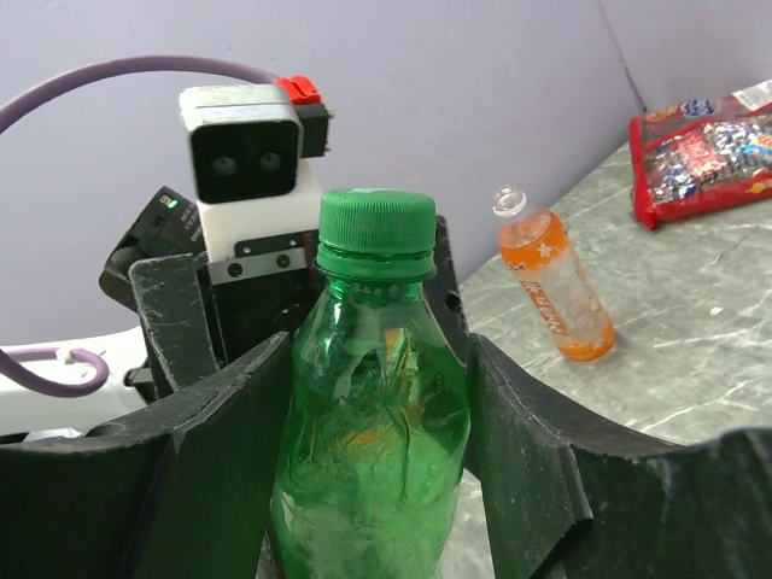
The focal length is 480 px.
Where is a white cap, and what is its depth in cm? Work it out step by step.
Location: (510, 199)
Endpoints: (495, 201), (526, 201)
Apparent size = 526 - 495 = 31 px
True size: about 2.8 cm
Depth = focal length * true size / apparent size = 480 * 2.8 / 31 = 43.4 cm
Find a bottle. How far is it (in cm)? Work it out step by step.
Location: (374, 440)
Endpoints: (294, 377), (467, 401)
Apparent size = sqrt((467 - 294)^2 + (401 - 377)^2) = 175 px
True size: about 4.6 cm
Depth = focal length * true size / apparent size = 480 * 4.6 / 175 = 12.6 cm
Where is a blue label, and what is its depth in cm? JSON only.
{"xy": [692, 109], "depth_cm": 59.2}
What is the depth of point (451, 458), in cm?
12.5
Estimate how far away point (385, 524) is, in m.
0.122
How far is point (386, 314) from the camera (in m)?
0.118
